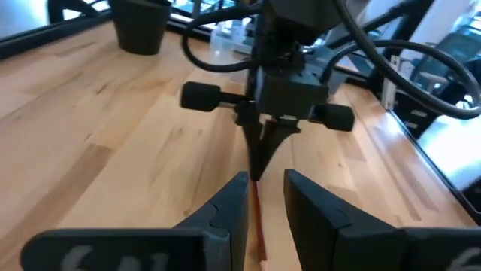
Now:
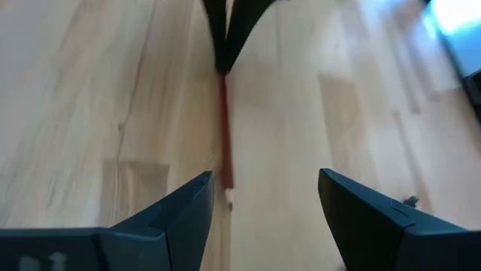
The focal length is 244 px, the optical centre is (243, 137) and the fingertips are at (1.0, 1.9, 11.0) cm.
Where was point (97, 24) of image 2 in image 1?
[176, 150]
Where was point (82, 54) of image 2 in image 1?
[165, 167]
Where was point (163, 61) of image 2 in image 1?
[215, 173]
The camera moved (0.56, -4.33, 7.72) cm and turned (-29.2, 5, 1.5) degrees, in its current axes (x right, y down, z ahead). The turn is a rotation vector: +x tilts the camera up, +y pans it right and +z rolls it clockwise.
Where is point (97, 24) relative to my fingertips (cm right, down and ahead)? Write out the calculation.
Match in image 1: (176, 150)
Lens distortion: small
Without the rotation = (176, 150) rotated by (29.2, -5, -1.5) degrees = (142, 18)
Parallax in x = 142 - 97 = 45 px
Pixels from centre = 142 - 243 = -101 px
Depth = (focal length * move right - pixels from centre * move ahead) / parallax = (244 * 0.56 - (-101) * 7.72) / 45 = (136.64 - (-779.72)) / 45 = 916.36 / 45 = 20.4 cm
Right of the camera ≈ -12.3 cm
Down from the camera ≈ -9.6 cm
Offset = (right, down, depth) - fingertips = (-12.3, -9.6, 20.4) - (1.0, 1.9, 11.0) = (-13.3, -11.5, 9.4) cm
Between the fingers? no
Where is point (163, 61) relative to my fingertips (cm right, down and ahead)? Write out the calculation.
Match in image 1: (215, 173)
Lens distortion: small
Without the rotation = (215, 173) rotated by (29.2, -5, -1.5) degrees = (190, 45)
Parallax in x = 190 - 163 = 27 px
Pixels from centre = 190 - 243 = -53 px
Depth = (focal length * move right - pixels from centre * move ahead) / parallax = (244 * 0.56 - (-53) * 7.72) / 27 = (136.64 - (-409.16)) / 27 = 545.8 / 27 = 20.2 cm
Right of the camera = (x - centre x) * depth / focal length = (163 - 243) * 20.2 / 244 = -6.6 cm
Down from the camera = (y - centre y) * depth / focal length = (61 - 137) * 20.2 / 244 = -6.3 cm
Offset = (right, down, depth) - fingertips = (-6.6, -6.3, 20.2) - (1.0, 1.9, 11.0) = (-7.6, -8.2, 9.2) cm
Between the fingers? no
